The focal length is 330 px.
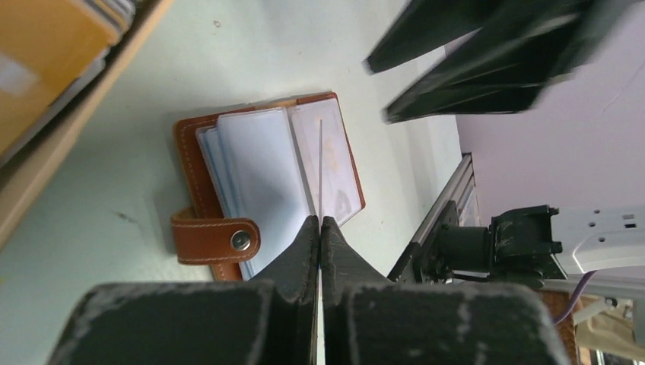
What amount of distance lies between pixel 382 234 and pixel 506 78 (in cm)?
20.4

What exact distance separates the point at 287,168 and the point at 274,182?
1.5 centimetres

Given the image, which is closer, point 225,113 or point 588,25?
point 588,25

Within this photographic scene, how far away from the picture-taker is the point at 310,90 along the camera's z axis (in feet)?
0.824

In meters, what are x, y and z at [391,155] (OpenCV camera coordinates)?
(0.075, -0.032, 0.366)

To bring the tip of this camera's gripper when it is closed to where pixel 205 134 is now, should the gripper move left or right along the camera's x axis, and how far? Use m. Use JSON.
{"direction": "left", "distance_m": 0.057}

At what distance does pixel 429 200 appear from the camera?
46.7 cm

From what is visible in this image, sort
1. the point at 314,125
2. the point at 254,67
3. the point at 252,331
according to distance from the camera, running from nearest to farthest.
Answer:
the point at 252,331
the point at 254,67
the point at 314,125

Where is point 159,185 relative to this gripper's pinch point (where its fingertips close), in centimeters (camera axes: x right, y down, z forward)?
(-7.5, -1.7, 0.1)

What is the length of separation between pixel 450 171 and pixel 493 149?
181mm

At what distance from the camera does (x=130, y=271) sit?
5.43 inches

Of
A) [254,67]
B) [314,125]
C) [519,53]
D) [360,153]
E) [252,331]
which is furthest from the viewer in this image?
[360,153]

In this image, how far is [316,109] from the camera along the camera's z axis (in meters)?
0.241

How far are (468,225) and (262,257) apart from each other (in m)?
0.546

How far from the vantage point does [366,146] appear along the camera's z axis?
32.0 centimetres

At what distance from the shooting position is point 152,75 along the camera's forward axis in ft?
0.494

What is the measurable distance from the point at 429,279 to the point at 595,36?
329mm

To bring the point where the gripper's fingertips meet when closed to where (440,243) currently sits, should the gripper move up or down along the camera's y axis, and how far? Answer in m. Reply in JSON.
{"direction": "down", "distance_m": 0.065}

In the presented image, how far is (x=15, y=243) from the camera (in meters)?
0.109

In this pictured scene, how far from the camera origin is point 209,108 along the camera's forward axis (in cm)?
17.5

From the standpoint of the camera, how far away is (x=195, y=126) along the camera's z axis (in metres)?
0.159

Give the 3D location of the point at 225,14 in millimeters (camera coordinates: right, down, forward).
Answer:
(-57, -98, 187)

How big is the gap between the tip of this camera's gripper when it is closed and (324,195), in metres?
0.090

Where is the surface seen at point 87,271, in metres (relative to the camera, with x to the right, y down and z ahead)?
(-0.092, 0.034, 0.125)

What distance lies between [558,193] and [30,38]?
2.573ft

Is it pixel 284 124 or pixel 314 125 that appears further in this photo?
pixel 314 125

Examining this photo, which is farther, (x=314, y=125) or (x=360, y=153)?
(x=360, y=153)
